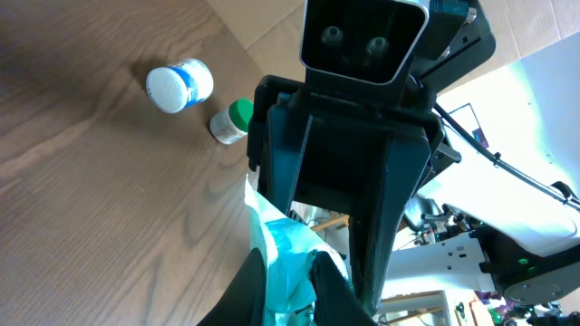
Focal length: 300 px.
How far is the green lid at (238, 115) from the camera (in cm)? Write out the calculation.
Actual size ≈ 6.0 cm
Endpoints: (236, 126), (244, 97)
Size in the image = √((244 − 236)² + (126 − 97)²) = 30 px
Depth = focal length × actual size ÷ size in the image = 300 × 6.0 ÷ 30 = 60.0 cm
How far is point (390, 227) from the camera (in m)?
0.120
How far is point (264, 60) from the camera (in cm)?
84.0
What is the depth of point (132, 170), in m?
0.428
